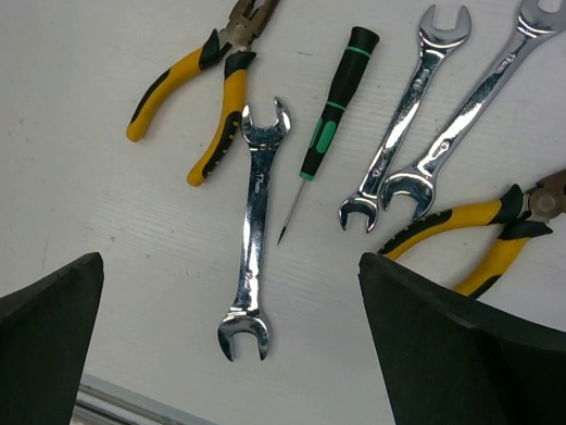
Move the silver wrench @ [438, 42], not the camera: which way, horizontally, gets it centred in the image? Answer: Left.
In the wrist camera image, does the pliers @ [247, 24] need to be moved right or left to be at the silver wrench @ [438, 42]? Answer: Right.
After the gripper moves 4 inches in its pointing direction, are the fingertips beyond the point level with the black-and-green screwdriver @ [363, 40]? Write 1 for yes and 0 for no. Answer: 0
